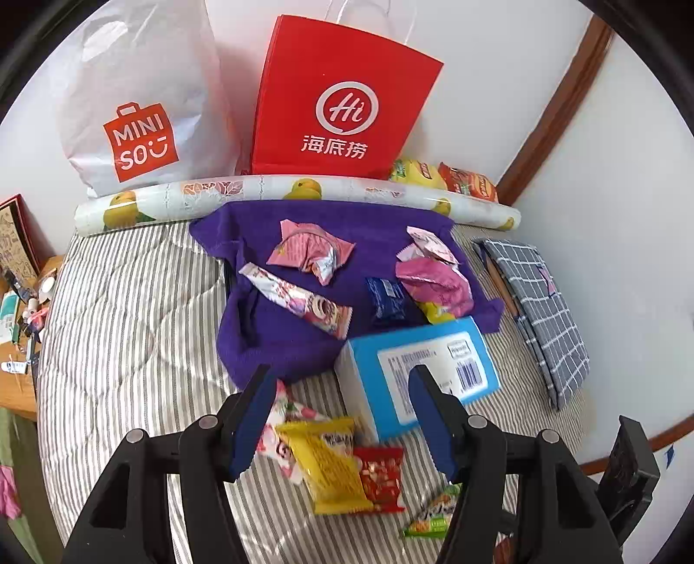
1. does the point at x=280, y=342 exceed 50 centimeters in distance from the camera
nope
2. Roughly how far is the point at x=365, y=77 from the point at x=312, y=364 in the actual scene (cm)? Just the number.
34.5
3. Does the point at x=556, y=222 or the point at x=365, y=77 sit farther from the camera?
point at x=556, y=222
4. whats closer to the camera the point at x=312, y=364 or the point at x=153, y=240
point at x=312, y=364
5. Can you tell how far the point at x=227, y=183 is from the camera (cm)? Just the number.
28.5
